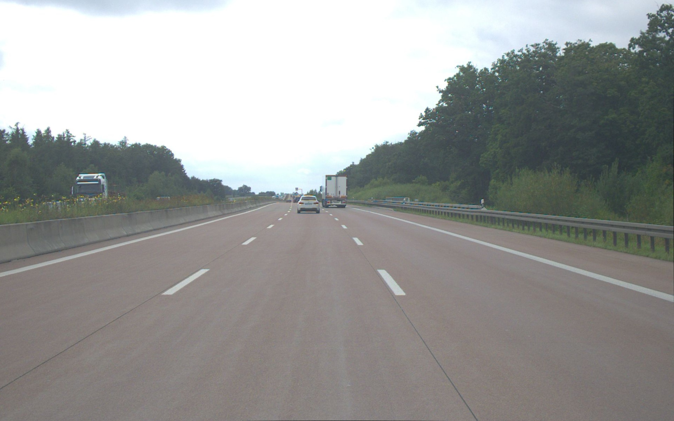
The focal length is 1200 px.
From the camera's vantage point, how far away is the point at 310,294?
1795 centimetres

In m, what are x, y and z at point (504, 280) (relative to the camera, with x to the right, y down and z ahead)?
(2.99, 1.30, 21.15)

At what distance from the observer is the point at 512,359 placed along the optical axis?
11.2 m

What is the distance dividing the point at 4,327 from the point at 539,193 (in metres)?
53.3

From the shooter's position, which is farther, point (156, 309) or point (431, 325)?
point (156, 309)

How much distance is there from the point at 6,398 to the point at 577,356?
17.4ft

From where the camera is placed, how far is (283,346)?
12.1 meters

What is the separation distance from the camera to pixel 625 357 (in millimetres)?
11316

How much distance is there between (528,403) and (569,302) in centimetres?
823

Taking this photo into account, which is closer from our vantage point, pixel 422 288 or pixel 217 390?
pixel 217 390

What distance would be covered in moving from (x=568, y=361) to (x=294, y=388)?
298 centimetres

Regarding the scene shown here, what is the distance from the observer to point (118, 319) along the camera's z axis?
47.2ft

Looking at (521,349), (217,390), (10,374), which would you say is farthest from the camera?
(521,349)

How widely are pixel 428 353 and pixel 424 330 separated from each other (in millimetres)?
1901

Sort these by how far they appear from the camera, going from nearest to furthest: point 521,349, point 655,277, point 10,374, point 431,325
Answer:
point 10,374
point 521,349
point 431,325
point 655,277

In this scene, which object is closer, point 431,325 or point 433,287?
point 431,325

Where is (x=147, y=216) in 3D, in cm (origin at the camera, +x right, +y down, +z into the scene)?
(-720, 40, 4638)

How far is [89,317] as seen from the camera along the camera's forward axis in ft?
48.0

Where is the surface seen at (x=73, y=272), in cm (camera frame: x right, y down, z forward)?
(-494, 125, 2276)

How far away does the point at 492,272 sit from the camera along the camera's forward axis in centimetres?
2336

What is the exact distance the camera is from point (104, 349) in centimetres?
1164

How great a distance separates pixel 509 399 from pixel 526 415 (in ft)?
2.23

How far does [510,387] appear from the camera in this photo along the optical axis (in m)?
9.64
